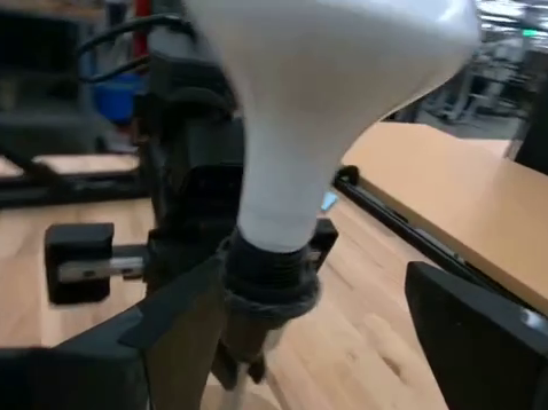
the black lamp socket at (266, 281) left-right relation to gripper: Left
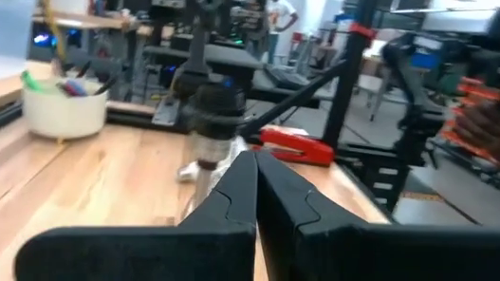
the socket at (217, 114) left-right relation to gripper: Left
